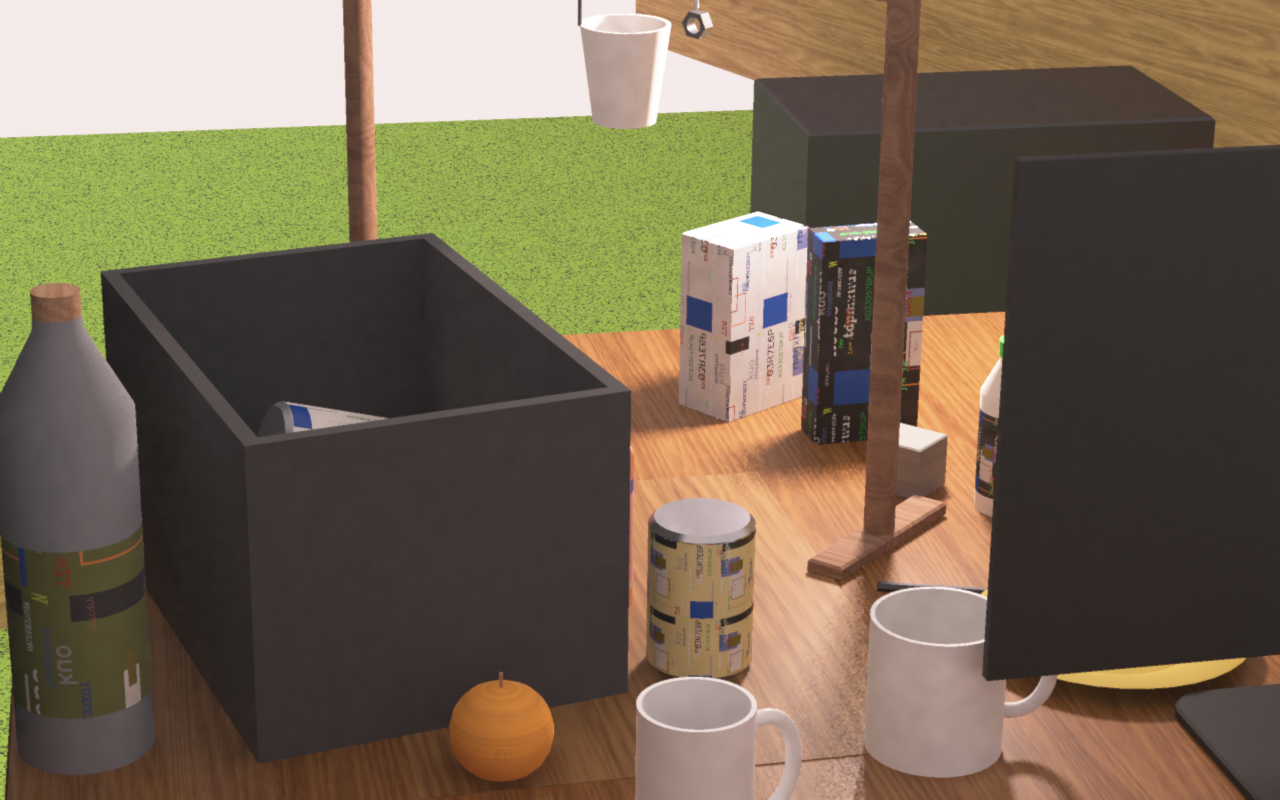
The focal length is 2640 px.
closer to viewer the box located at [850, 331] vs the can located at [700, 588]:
The can.
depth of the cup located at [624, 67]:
205 cm.
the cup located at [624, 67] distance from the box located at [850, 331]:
32 cm.
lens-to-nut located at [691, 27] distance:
200 cm.
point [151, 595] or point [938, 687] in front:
Point [938, 687].
